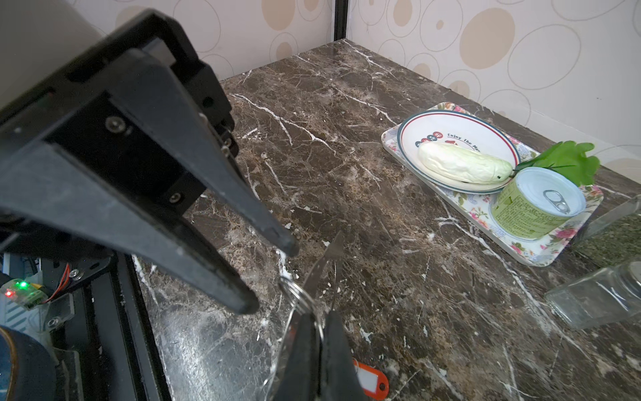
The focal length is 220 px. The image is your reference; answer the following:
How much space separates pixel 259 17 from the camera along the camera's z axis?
1.961 feet

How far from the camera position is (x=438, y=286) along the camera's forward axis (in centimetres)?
28.0

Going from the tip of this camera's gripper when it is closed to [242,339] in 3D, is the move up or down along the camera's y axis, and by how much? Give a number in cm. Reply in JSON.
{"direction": "down", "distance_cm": 9.5}

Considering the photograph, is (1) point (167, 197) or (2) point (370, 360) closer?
(1) point (167, 197)

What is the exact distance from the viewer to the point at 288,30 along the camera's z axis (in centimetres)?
66.7

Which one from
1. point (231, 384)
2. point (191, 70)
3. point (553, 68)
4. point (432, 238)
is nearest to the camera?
point (191, 70)

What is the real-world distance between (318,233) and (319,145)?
0.176 m

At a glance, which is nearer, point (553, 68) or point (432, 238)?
point (432, 238)

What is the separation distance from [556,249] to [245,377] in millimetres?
407

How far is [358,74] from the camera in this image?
594 mm

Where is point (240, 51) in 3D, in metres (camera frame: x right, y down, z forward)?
(-0.221, -0.377, 0.616)

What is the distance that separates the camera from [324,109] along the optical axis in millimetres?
499

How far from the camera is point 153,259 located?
68 mm

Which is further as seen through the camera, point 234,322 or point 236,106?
point 236,106

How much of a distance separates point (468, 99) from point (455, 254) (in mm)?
400

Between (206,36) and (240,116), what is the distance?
243mm

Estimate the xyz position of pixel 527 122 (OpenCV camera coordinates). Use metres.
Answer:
(0.456, -0.156, 0.492)

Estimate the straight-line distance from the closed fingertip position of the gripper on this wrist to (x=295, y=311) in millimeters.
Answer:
183

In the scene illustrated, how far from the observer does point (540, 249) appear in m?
0.306

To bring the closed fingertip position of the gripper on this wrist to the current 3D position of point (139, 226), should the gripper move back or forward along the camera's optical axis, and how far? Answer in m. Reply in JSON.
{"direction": "back", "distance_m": 0.026}

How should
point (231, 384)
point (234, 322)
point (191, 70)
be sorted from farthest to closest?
point (234, 322), point (231, 384), point (191, 70)

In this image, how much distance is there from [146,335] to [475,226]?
442 mm

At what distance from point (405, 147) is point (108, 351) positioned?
0.473 metres

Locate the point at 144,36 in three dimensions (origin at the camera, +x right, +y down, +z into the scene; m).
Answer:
(-0.074, -0.063, 0.094)

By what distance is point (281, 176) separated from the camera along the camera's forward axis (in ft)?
1.258

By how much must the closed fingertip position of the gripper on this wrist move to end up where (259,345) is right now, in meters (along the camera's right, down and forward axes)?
(-0.065, 0.099, 0.149)

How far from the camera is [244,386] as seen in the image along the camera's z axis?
0.224 meters
